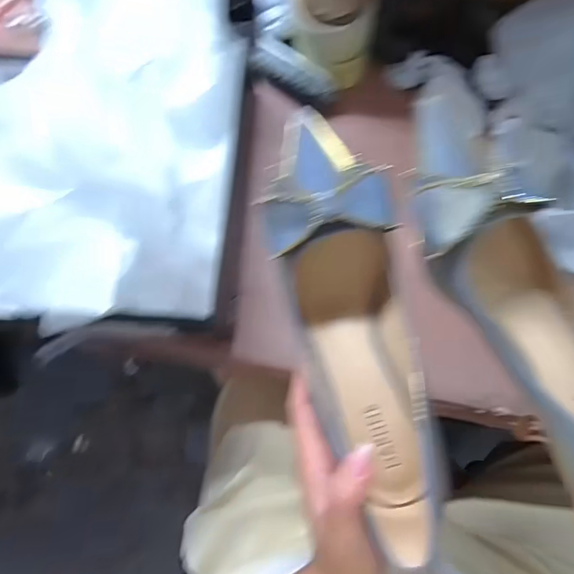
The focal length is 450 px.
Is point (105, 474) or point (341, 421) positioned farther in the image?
point (105, 474)

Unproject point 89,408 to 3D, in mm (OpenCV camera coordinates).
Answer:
(-463, 284, 1123)

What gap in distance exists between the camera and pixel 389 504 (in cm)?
26.9

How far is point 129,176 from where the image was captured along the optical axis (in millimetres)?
355

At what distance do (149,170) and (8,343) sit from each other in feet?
3.142

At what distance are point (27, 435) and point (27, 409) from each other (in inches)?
2.32

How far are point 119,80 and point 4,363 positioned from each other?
0.995 meters

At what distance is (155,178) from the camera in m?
0.366

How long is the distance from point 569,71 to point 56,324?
19.35 inches

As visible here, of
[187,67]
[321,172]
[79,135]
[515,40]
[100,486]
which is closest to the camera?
[321,172]

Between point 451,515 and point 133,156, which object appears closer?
point 133,156

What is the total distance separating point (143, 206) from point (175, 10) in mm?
171

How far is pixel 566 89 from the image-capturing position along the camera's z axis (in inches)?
15.74

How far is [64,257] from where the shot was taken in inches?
13.22

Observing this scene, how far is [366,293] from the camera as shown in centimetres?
28.7

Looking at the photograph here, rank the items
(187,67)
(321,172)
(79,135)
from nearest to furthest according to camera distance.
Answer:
(321,172) < (79,135) < (187,67)

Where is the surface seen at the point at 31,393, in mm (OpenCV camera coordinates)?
(-611, 252, 1145)

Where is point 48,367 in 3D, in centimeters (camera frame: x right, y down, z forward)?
(-57.3, 19.0, 114.5)

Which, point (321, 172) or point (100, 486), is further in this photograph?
point (100, 486)

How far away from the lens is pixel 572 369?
243mm

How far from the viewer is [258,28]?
19.56 inches

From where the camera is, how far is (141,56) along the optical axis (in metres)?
0.365

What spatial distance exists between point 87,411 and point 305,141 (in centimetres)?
105.4
